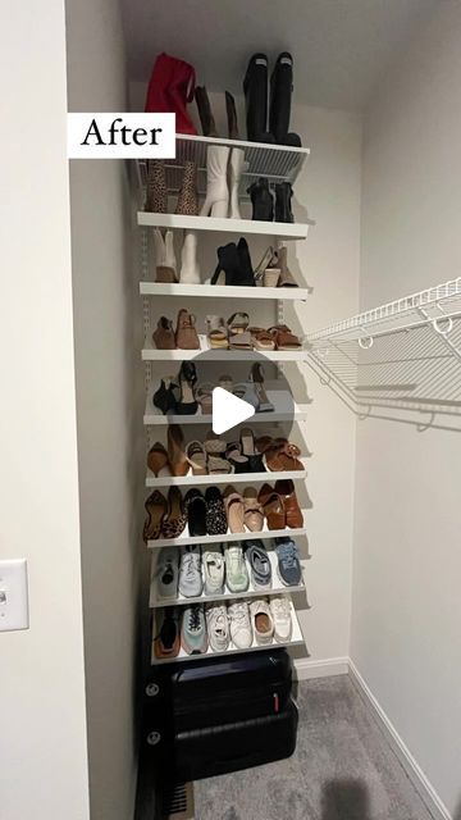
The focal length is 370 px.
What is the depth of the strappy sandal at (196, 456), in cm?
131.3
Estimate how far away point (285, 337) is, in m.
1.300
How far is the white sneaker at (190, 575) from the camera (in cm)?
130.4
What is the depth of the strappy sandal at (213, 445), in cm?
131.8
